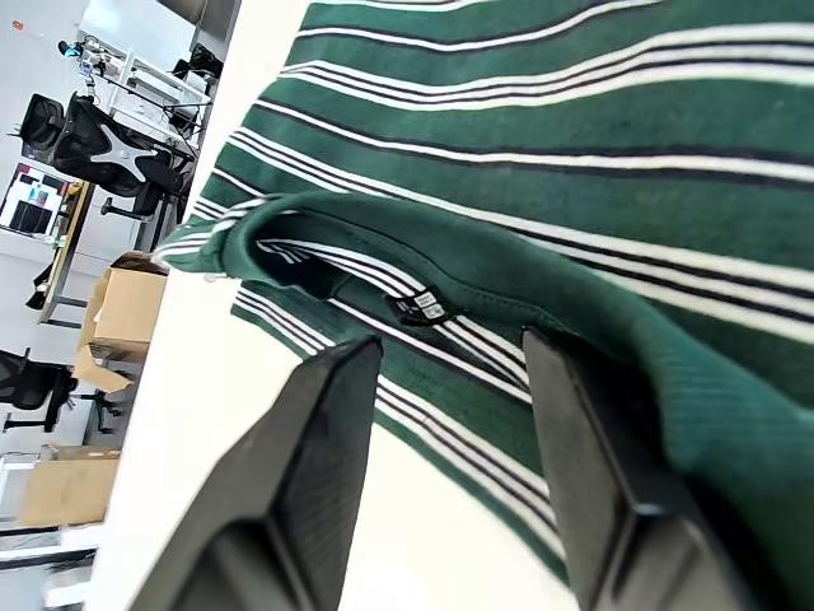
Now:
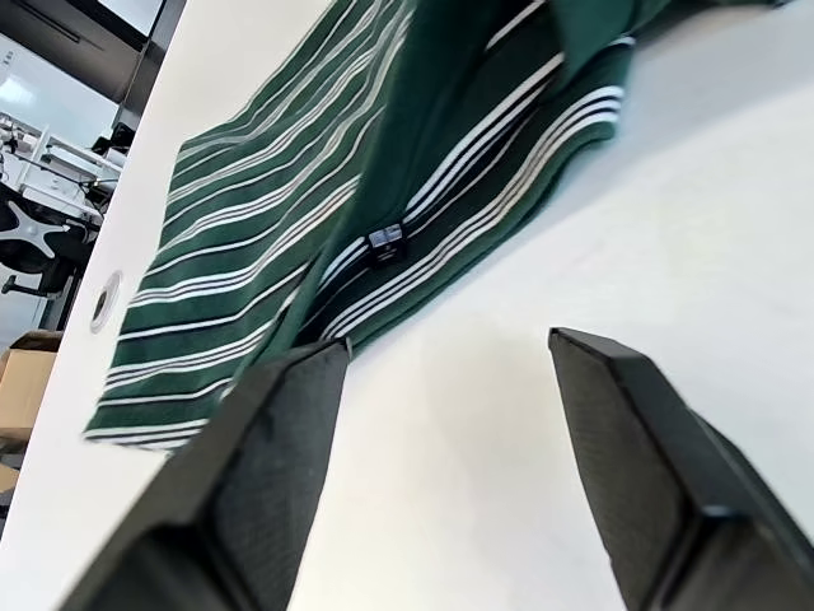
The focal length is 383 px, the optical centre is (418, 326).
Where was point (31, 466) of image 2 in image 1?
[141, 423]
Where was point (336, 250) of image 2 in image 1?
moved
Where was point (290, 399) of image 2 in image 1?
on the gripper
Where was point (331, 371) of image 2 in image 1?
on the gripper
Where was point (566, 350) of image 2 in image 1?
on the gripper
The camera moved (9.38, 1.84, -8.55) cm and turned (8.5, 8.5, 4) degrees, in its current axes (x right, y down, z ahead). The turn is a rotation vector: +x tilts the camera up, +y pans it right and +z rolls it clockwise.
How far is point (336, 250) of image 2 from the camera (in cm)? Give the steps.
Same point in image 1: it moved, so can't triangulate
Depth ≈ 17.5 cm
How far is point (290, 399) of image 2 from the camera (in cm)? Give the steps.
Same point in image 1: it moves with the camera, so can't triangulate
Depth ≈ 7.0 cm
